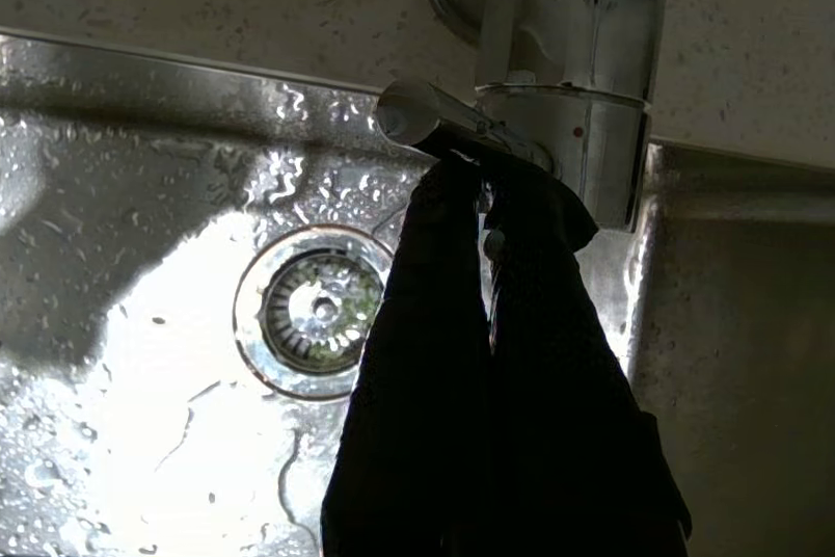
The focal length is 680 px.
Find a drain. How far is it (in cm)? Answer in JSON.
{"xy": [311, 286], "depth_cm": 44.1}
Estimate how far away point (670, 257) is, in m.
0.49
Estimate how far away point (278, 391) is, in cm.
44.5
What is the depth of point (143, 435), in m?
0.43
